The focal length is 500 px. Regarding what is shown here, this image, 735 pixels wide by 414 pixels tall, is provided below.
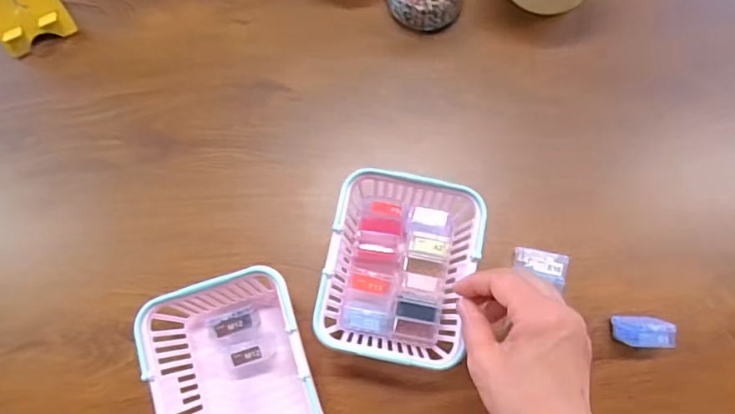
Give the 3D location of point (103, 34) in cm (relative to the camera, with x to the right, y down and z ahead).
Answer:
(-29.8, -19.5, 57.1)

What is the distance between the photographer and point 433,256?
1.527ft

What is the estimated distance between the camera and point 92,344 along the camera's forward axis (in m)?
0.495

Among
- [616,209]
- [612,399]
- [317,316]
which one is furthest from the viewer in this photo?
[616,209]

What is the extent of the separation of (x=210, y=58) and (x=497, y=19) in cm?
32.6

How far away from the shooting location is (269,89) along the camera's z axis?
1.834 ft

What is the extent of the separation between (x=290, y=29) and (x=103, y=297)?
348 mm

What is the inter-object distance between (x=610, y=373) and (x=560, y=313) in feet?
0.685

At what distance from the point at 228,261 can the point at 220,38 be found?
25.0cm

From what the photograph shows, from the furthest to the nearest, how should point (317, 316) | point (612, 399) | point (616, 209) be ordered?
1. point (616, 209)
2. point (612, 399)
3. point (317, 316)

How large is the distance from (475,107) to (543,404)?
342 millimetres

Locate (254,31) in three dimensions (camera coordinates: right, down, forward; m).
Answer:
(-0.128, -0.199, 0.571)

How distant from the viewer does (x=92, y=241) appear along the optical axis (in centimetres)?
52.4

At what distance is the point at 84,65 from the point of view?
55.8 cm

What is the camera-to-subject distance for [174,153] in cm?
54.2

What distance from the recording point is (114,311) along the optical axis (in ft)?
1.670

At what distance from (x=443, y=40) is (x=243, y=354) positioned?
1.288 ft

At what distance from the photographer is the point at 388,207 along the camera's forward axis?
0.481m

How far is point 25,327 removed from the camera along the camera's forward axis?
495mm

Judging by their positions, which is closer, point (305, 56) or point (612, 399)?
point (612, 399)

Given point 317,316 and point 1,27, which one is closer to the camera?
point 317,316

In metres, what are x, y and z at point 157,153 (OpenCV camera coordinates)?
(-0.225, -0.058, 0.540)

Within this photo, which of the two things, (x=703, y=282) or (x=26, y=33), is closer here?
(x=703, y=282)
